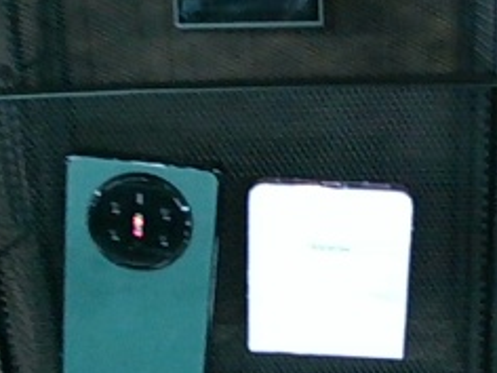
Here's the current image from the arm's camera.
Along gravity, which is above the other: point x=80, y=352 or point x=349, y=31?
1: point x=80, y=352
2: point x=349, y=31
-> 1
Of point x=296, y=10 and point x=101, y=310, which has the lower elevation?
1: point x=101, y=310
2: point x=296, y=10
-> 2
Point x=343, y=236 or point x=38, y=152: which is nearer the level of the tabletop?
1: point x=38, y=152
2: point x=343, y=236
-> 1
